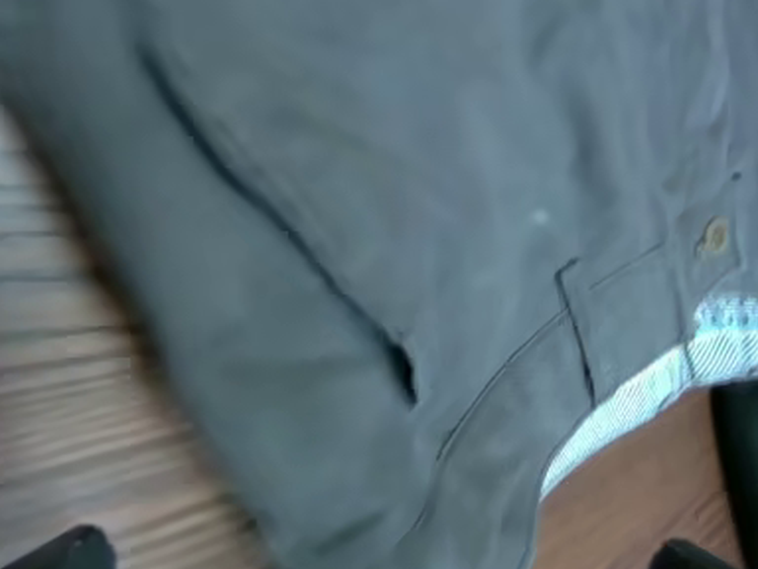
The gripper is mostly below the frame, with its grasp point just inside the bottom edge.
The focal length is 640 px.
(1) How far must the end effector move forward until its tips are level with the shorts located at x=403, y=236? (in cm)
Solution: 8.7 centimetres forward.
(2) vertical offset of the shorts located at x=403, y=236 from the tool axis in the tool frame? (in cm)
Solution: 2.3 centimetres up.
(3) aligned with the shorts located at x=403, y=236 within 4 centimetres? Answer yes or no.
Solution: yes
